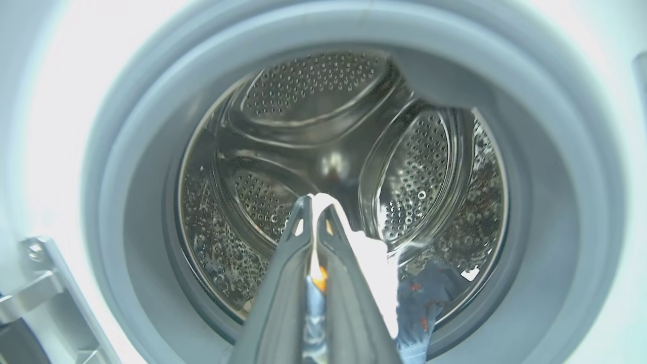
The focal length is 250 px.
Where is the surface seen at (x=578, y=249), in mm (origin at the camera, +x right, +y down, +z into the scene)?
(134, 38, 122)

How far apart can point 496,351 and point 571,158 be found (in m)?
0.16

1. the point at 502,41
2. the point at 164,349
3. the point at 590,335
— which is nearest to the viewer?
the point at 502,41

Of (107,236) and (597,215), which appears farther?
(107,236)

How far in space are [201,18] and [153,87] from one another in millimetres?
40

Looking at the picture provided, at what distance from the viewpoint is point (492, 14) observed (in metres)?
0.09

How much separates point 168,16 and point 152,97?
0.121ft

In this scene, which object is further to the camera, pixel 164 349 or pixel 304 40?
pixel 164 349

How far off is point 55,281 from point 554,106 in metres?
0.30

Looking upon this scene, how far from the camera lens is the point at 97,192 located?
138 mm

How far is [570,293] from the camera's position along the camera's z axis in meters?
0.13

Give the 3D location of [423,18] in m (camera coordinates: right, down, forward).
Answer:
(0.039, -0.061, 0.093)

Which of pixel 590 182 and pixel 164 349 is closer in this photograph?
pixel 590 182

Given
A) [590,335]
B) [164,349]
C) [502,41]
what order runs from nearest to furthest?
[502,41] → [590,335] → [164,349]

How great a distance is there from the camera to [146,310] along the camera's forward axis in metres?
0.18

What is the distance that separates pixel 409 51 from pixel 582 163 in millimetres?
88

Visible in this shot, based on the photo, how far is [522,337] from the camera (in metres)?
0.17

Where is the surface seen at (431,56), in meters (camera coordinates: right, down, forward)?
(0.046, -0.050, 0.102)

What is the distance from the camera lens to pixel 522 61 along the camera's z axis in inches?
3.62

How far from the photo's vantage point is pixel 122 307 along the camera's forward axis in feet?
0.55

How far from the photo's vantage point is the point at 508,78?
3.72 inches

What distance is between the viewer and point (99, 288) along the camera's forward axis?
0.524ft

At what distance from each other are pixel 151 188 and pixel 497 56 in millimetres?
216
